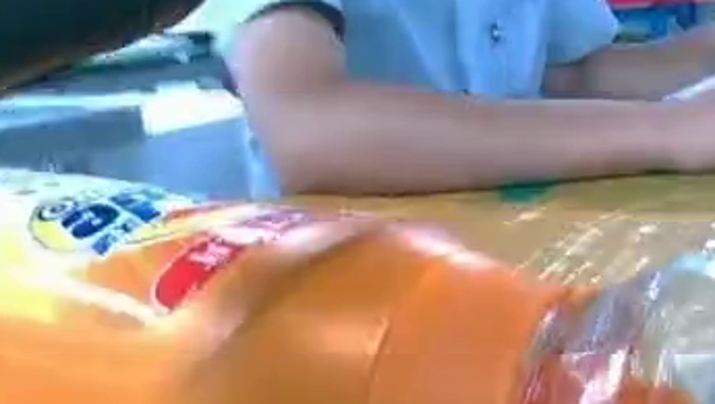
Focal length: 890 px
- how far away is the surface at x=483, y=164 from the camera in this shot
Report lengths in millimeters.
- 560 mm
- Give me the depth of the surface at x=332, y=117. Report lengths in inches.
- 23.0 in
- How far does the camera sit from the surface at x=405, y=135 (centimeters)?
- 56.8 cm
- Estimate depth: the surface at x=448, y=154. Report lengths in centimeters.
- 56.2 cm
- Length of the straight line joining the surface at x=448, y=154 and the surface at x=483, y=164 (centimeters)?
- 2.3 cm
